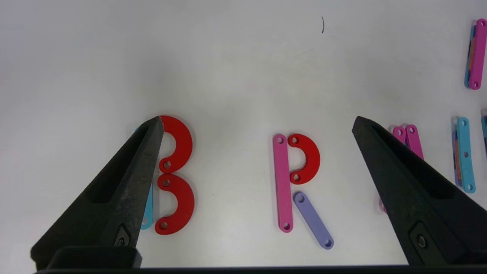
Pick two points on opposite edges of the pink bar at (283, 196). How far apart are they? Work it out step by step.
Actual size ≈ 13.1 cm
Opposite edges: (279, 134), (286, 232)
Apparent size = √((286 − 279)² + (232 − 134)²) = 98 px
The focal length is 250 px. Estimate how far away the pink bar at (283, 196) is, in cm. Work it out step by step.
Distance from the camera = focal length × actual size / apparent size = 250 × 13.1 / 98 = 33.4 cm
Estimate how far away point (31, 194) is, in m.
0.278
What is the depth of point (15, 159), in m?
0.279
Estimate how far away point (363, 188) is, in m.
0.356
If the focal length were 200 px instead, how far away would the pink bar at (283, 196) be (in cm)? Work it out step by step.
Distance from the camera = focal length × actual size / apparent size = 200 × 13.1 / 98 = 26.7 cm
